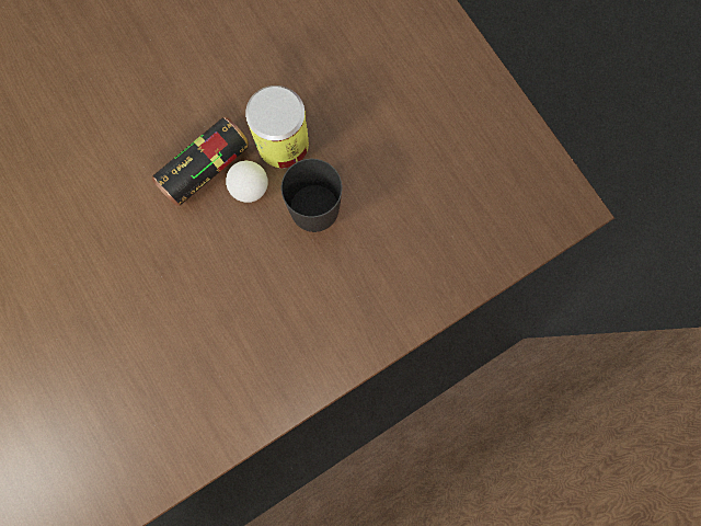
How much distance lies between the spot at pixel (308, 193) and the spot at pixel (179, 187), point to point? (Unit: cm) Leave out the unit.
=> 17.6
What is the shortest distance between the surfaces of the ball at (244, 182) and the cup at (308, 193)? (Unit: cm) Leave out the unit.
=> 3.3
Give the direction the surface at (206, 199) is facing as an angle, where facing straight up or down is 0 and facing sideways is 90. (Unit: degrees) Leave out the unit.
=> 0
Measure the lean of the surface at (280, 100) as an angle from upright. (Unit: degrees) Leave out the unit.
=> 90
